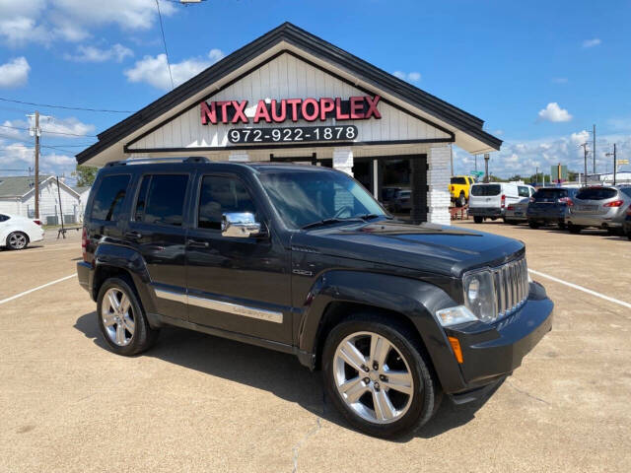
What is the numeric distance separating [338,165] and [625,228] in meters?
8.72

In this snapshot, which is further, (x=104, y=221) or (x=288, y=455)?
(x=104, y=221)

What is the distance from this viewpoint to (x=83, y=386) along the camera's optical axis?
13.9 ft

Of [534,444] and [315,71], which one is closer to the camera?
[534,444]

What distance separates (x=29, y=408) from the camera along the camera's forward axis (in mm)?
3818

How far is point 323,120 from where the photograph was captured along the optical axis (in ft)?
44.3

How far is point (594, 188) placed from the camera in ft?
54.1

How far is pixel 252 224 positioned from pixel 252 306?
68 cm

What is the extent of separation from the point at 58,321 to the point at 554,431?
5.94 m

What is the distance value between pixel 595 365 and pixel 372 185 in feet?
38.7

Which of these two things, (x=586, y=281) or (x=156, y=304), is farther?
(x=586, y=281)

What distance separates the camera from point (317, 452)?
3084 millimetres

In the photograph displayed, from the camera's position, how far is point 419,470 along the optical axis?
2865 mm

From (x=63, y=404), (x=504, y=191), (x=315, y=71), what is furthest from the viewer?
(x=504, y=191)

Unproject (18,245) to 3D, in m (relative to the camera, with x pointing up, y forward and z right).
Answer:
(-0.35, 18.53, -11.12)

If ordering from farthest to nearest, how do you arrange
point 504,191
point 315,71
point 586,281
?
point 504,191 > point 315,71 > point 586,281

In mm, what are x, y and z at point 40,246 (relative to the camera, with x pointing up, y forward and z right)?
(-425, 20312, -11259)

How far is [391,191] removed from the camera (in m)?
16.1

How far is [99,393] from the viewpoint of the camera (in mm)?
4078

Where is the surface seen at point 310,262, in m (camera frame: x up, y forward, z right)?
(-0.19, 3.51, -0.04)

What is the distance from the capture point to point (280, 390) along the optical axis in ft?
13.3

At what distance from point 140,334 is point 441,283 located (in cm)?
313

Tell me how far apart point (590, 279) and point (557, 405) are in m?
5.41
